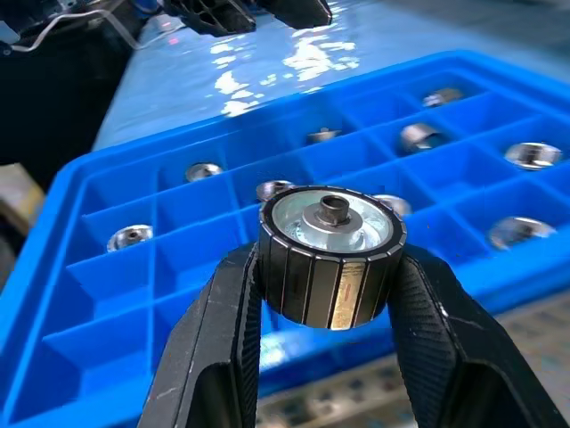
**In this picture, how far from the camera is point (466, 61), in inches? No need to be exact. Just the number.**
11

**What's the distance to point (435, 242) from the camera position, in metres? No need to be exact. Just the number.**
0.20

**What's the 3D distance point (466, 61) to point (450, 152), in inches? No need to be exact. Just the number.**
4

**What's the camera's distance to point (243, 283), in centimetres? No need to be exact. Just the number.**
8

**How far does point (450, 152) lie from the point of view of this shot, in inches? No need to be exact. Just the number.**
9

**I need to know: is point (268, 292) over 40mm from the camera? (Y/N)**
Y.

